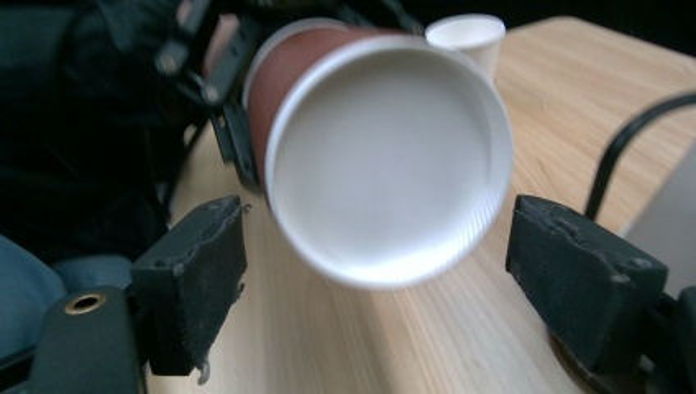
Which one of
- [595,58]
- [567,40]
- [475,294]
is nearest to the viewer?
[475,294]

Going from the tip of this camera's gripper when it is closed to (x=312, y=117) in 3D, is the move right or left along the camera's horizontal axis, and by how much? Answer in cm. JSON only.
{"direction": "left", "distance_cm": 1.8}

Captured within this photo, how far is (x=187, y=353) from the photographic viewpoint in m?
0.07

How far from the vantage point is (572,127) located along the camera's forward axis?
35.1 centimetres

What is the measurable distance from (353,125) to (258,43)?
96mm

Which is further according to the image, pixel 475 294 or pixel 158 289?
pixel 475 294

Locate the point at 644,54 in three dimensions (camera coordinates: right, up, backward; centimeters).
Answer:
(35.8, 17.1, -42.7)

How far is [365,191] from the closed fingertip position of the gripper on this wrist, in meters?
0.009

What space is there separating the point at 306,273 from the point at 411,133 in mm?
199

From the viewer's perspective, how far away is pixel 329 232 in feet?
0.37

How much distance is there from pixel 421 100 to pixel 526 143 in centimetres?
28.8

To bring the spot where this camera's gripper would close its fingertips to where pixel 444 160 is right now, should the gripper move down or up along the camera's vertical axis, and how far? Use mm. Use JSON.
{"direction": "up", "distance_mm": 18}

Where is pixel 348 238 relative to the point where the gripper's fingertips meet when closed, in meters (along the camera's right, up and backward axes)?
(-0.008, -0.007, -0.003)

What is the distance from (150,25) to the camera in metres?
0.27

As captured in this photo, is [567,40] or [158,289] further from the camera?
[567,40]

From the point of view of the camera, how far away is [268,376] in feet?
0.75

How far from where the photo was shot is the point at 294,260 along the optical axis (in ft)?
0.96

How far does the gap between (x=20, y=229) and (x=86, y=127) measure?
0.11 meters

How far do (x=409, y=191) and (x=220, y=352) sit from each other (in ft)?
0.66

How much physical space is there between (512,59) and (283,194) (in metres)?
0.48

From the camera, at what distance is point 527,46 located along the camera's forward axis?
1.627ft

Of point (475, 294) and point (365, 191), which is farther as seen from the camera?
point (475, 294)

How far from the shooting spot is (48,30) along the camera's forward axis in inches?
11.02

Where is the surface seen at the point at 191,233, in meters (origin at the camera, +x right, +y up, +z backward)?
(-0.033, -0.008, -0.075)

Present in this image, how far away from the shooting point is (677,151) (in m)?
0.30

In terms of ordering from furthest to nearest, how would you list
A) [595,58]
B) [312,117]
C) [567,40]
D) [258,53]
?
[567,40], [595,58], [258,53], [312,117]

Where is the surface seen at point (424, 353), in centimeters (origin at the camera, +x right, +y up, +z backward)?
(4.8, -9.7, -22.0)
